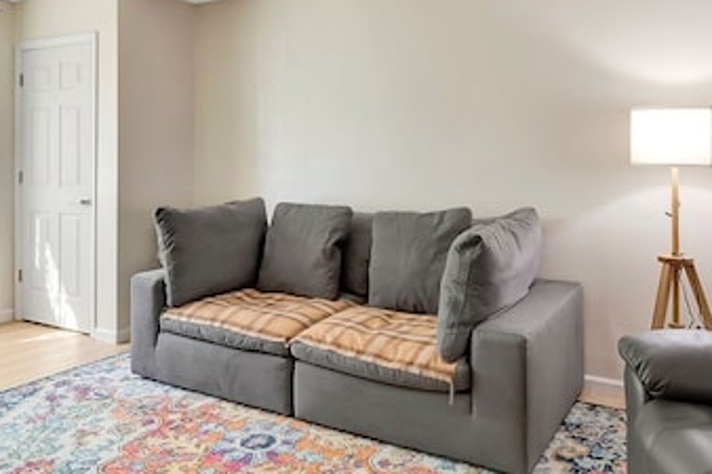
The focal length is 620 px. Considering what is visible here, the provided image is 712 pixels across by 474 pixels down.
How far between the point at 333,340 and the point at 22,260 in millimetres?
3037

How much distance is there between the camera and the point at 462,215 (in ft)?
10.7

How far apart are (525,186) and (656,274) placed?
0.79 meters

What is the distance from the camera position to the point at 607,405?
123 inches

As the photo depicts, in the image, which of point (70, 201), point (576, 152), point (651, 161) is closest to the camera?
point (651, 161)

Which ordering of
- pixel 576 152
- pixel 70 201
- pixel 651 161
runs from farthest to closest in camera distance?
pixel 70 201 → pixel 576 152 → pixel 651 161

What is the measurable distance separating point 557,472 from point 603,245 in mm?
1273

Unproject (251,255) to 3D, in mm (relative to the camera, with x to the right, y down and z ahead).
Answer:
(-626, 103, 3758)

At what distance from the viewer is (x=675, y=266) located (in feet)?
9.41

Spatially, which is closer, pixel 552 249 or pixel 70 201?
pixel 552 249

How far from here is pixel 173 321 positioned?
333cm

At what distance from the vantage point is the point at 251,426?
115 inches

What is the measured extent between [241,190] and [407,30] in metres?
1.65

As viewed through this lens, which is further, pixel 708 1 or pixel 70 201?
pixel 70 201

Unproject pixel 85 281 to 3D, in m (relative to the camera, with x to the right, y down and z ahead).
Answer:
(-1.87, 0.29, 4.33)

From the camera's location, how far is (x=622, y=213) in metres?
3.19

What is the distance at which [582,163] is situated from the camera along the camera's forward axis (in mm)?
3243

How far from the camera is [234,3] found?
4.33m

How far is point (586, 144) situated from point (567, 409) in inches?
52.9

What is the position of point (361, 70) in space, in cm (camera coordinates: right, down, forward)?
(4, -106, 384)

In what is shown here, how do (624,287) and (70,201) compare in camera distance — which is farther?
(70,201)

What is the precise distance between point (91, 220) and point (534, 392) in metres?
3.17

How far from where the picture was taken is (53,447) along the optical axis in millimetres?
2710
